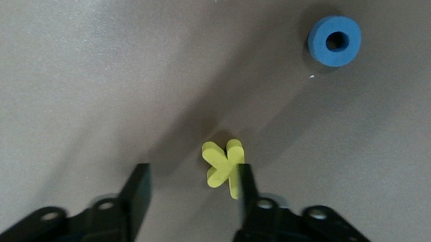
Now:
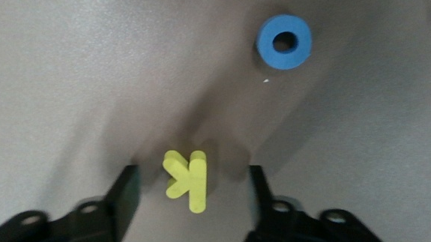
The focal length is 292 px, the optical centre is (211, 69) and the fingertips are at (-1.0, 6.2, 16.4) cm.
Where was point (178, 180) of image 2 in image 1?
[218, 169]
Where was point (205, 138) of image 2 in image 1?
[240, 127]
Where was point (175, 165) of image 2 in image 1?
[214, 155]
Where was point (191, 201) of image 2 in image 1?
[231, 189]
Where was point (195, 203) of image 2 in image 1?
[235, 190]
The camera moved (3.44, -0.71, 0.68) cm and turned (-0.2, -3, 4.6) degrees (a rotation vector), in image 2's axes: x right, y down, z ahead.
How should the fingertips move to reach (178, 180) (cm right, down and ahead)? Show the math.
In image 1: (218, 169)
Lens distortion: small
Corrected for the turn = (218, 169) rotated by (0.2, 3, -4.6) degrees = (241, 167)
Parallax in x = 241 - 178 = 63 px
Pixels from centre = 241 - 211 = 30 px
Depth = (focal length × move right - pixels from centre × move ahead) / parallax = (292 × 3.44 - 30 × 0.68) / 63 = (1004.48 - 20.4) / 63 = 984.08 / 63 = 15.6 cm
Right of the camera = (x - centre x) × depth / focal length = (178 - 211) × 15.6 / 292 = -1.8 cm
Down from the camera = (y - centre y) × depth / focal length = (180 - 69) × 15.6 / 292 = 5.9 cm
Offset = (right, down, depth) - fingertips = (-1.8, 5.9, 15.6) - (-1.0, 6.2, 16.4) = (-0.8, -0.3, -0.8) cm
If I closed now, would that point be between the fingertips? yes
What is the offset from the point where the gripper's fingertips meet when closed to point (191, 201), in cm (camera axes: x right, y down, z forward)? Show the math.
In image 1: (231, 189)
Lens distortion: small
Corrected for the turn = (231, 189) rotated by (0.2, 3, -4.6) degrees = (256, 186)
Parallax in x = 256 - 191 = 65 px
Pixels from centre = 256 - 211 = 45 px
Depth = (focal length × move right - pixels from centre × move ahead) / parallax = (292 × 3.44 - 45 × 0.68) / 65 = (1004.48 - 30.6) / 65 = 973.88 / 65 = 15.0 cm
Right of the camera = (x - centre x) × depth / focal length = (191 - 211) × 15.0 / 292 = -1.0 cm
Down from the camera = (y - centre y) × depth / focal length = (201 - 69) × 15.0 / 292 = 6.8 cm
Offset = (right, down, depth) - fingertips = (-1.0, 6.8, 15.0) - (-1.0, 6.2, 16.4) = (0.0, 0.6, -1.4) cm
If I closed now, would that point be between the fingertips? yes
